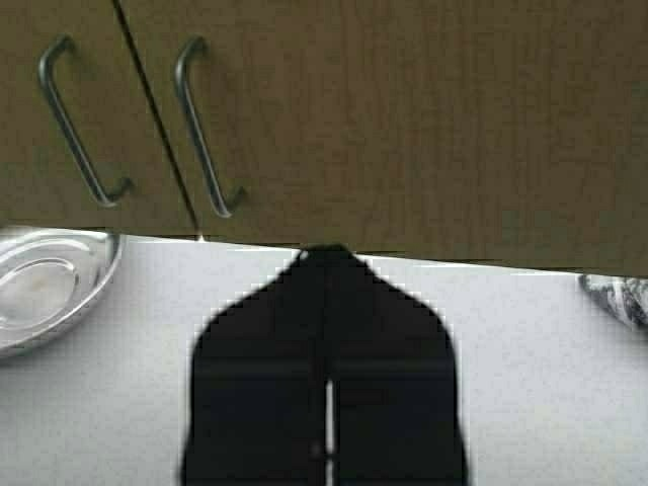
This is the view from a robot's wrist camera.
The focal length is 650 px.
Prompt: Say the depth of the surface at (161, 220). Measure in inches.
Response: I'd estimate 15.2 in.

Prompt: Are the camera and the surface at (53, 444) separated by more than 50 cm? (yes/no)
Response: yes

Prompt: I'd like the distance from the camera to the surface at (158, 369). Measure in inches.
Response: 27.7 in from the camera.

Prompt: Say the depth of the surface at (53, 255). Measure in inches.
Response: Around 32.8 in.

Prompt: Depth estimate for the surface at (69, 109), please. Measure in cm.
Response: The surface at (69, 109) sits about 33.8 cm away.

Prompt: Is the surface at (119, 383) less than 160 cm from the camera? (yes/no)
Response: yes

